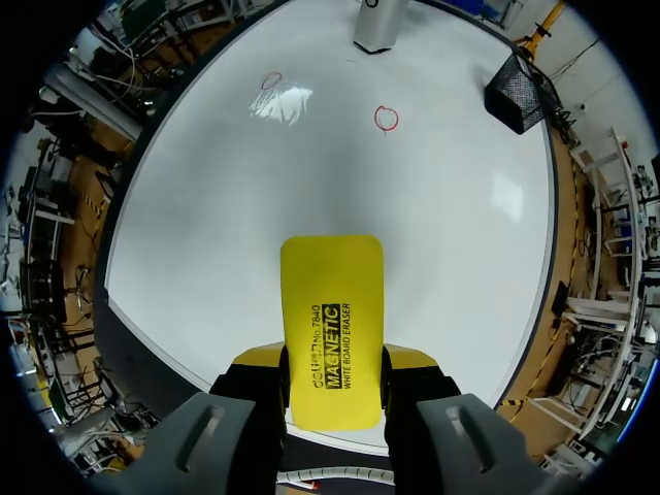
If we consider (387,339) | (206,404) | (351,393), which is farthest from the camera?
(387,339)

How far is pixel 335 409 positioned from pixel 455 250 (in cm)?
17.4

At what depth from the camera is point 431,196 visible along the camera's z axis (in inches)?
7.56

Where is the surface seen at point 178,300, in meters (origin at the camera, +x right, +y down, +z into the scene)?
(-0.172, 0.053, 0.190)

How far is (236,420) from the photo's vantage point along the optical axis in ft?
0.144

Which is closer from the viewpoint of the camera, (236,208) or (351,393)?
(351,393)

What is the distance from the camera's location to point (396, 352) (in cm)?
9.0

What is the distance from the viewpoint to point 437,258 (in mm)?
188

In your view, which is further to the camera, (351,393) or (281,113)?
(281,113)

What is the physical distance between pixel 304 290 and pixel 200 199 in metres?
0.181

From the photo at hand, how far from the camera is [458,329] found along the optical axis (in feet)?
0.602

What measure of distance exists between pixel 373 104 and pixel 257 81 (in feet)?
0.511

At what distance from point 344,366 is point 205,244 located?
0.181 m

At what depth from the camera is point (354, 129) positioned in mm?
198

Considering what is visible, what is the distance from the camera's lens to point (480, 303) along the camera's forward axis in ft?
0.605

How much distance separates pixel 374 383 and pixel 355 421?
0.025 metres

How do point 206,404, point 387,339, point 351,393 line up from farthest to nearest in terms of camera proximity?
point 387,339
point 351,393
point 206,404

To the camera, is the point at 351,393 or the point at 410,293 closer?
the point at 351,393

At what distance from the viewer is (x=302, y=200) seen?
0.194 m

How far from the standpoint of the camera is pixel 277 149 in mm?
198

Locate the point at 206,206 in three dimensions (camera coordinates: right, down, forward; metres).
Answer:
(-0.134, -0.048, 0.195)

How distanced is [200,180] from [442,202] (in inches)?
10.08

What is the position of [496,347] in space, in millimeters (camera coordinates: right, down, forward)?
(185, 108, 181)
